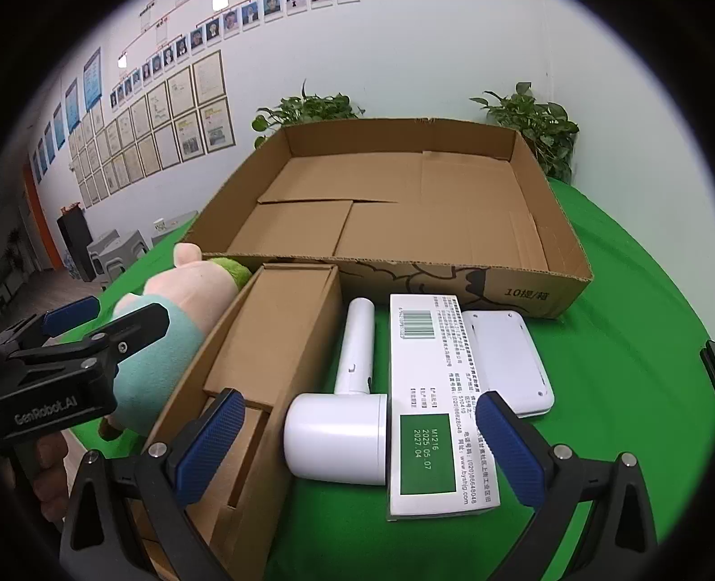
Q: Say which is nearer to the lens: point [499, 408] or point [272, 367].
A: point [499, 408]
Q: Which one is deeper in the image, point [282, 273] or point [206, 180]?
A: point [206, 180]
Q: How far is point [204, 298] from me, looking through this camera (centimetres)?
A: 17.1 cm
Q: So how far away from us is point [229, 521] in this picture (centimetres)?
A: 8.5 cm
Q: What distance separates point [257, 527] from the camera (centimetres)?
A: 9.7 cm
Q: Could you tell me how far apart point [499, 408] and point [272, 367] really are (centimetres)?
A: 12.4 cm
